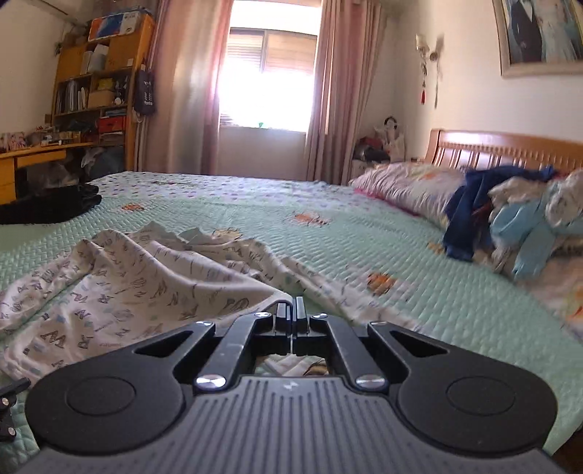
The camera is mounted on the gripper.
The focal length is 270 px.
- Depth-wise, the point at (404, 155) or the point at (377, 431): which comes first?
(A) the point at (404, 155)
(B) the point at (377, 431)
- B
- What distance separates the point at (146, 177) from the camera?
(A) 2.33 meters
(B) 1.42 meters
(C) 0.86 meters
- B
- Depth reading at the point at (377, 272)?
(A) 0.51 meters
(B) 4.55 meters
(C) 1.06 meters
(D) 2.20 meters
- A
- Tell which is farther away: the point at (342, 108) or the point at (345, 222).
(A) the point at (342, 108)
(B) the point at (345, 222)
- A
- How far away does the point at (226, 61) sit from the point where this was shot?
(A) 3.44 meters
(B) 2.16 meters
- B
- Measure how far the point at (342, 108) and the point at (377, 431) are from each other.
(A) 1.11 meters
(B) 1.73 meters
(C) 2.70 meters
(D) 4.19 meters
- C
